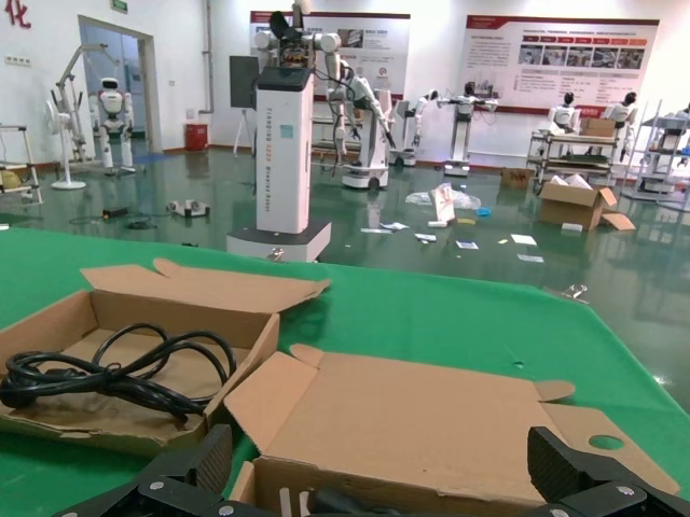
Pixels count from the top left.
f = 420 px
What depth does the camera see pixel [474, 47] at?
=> 6005 mm
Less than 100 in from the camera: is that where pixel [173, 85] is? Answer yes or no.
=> no
